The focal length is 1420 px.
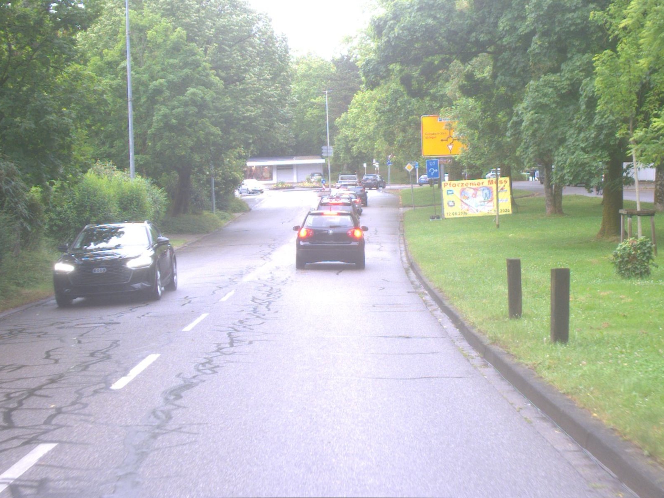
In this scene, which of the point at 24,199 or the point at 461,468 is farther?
the point at 24,199

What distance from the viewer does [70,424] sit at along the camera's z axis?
1027 cm

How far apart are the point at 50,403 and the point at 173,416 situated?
1466mm

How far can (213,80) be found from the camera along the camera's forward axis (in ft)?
188

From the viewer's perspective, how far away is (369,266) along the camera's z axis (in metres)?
35.5

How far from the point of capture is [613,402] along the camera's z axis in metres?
10.1

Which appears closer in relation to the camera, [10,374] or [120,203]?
[10,374]

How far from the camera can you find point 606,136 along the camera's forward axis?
3553 cm

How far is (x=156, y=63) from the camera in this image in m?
54.9

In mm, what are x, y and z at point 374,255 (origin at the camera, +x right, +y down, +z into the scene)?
(1053, 159, 35057)

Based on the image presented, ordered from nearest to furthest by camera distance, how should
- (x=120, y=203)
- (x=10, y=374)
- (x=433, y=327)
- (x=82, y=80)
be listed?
1. (x=10, y=374)
2. (x=433, y=327)
3. (x=82, y=80)
4. (x=120, y=203)

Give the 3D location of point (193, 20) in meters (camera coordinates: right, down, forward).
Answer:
(-6.13, -10.04, 62.92)

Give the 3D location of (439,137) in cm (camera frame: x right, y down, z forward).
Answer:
(526, -540, 6978)

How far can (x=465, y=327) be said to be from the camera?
18.4m

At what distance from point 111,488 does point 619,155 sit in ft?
94.9

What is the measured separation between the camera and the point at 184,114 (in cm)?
5418

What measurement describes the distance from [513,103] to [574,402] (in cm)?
3402

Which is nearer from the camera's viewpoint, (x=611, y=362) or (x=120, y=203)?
(x=611, y=362)

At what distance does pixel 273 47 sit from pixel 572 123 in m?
29.6

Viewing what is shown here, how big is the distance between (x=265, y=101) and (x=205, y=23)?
4.40 metres

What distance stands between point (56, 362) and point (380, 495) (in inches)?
320

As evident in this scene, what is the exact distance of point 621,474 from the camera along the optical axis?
8.32 meters

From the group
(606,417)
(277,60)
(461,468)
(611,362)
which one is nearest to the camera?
(461,468)
